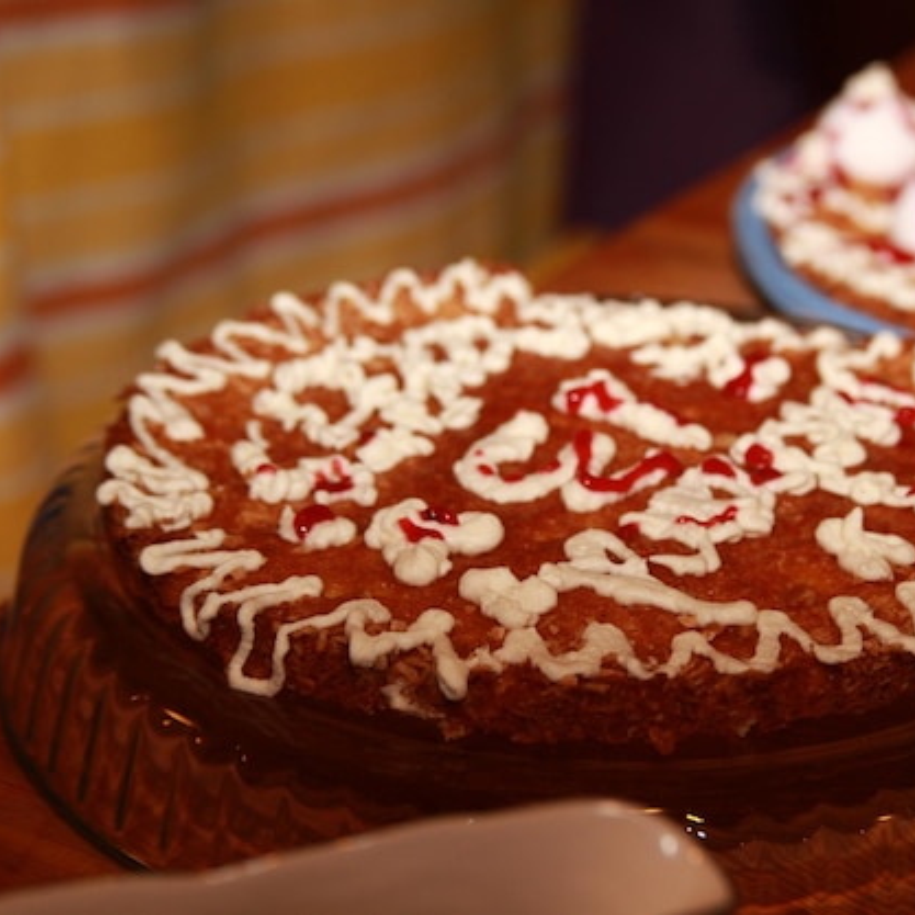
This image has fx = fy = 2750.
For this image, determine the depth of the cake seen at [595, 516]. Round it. Estimated at 68 cm.
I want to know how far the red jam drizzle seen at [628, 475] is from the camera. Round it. It's roughly 70 cm from the lens.
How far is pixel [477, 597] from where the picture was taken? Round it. 64 cm, roughly.
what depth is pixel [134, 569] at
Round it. Roughly 66 cm from the viewpoint.
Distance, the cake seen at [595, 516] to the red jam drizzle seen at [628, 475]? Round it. It's about 2 cm.
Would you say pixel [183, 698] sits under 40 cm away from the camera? no
